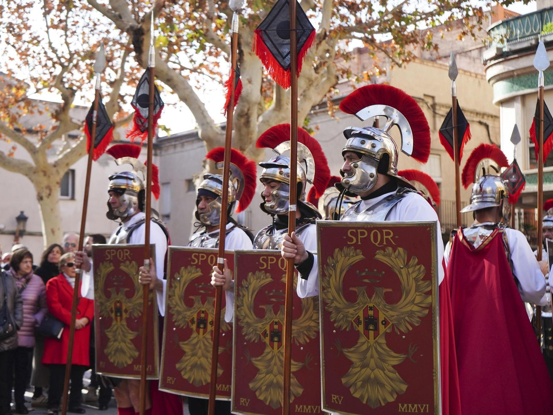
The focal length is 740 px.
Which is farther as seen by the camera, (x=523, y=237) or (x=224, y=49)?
(x=224, y=49)

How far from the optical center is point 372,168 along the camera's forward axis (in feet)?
13.7

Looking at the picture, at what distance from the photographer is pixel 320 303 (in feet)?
13.0

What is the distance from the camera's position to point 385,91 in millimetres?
4440

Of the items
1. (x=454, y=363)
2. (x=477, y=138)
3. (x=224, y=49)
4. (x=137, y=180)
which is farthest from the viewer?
(x=477, y=138)

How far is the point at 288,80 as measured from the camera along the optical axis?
4.21m

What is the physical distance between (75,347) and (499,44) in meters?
12.2

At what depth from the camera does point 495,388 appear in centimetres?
507

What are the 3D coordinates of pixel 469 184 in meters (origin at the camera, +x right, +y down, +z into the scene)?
(1.82, -0.22, 6.97)

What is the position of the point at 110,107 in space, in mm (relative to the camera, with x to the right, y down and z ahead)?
(-2868, -1721, 12823)

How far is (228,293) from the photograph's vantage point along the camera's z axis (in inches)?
204

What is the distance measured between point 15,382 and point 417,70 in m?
15.9

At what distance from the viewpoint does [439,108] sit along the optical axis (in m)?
21.4

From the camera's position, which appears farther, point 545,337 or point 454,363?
point 545,337

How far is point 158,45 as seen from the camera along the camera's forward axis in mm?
10525

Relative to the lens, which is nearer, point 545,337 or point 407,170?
point 545,337

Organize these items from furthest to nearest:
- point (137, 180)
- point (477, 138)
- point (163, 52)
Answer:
point (477, 138), point (163, 52), point (137, 180)

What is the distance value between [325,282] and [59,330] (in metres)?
4.62

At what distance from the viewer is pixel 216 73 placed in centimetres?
1313

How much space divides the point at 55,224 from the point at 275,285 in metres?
10.1

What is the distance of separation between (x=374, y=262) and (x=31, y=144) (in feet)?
35.3

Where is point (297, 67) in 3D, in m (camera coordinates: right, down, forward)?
(0.11, -0.77, 4.07)

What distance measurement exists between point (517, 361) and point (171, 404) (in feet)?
8.69
